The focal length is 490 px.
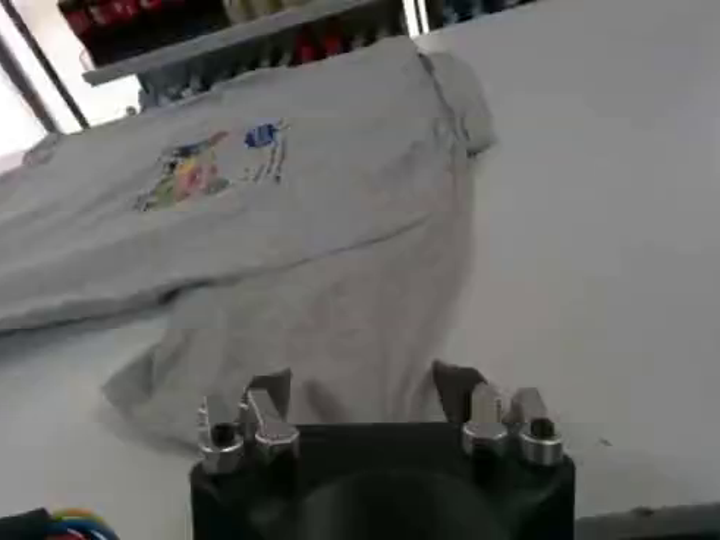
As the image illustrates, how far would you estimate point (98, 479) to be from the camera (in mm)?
249

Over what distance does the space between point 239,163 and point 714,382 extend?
0.41 metres

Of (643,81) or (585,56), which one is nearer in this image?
(643,81)

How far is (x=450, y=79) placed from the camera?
1.593 ft

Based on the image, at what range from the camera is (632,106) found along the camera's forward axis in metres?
0.37

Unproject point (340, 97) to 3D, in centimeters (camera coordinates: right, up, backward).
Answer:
(-2.1, 18.6, -52.9)

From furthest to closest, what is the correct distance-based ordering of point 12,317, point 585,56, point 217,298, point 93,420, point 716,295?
1. point 585,56
2. point 12,317
3. point 217,298
4. point 93,420
5. point 716,295

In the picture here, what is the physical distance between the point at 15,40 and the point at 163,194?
205.6 centimetres

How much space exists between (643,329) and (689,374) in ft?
0.10

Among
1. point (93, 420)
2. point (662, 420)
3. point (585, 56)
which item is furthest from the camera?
point (585, 56)

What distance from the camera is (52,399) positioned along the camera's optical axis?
0.30 metres

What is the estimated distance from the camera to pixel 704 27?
17.23 inches

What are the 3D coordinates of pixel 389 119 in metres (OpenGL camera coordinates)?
(0.027, 0.141, -0.458)

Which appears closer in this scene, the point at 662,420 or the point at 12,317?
the point at 662,420

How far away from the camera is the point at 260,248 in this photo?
0.36 m

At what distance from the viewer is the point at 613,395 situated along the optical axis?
212mm

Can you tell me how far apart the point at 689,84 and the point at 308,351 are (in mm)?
356

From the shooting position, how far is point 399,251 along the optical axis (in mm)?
321

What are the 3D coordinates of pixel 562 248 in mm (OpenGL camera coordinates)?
(118, 12, -284)

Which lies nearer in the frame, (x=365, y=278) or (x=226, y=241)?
(x=365, y=278)

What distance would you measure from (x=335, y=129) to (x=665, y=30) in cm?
32.1

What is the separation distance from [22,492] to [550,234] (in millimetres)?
332

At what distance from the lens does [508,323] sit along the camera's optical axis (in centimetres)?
25.5
